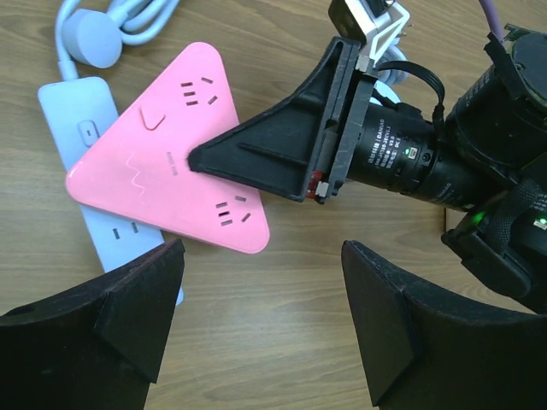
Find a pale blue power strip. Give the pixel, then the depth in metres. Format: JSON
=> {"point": [81, 128], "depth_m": 0.216}
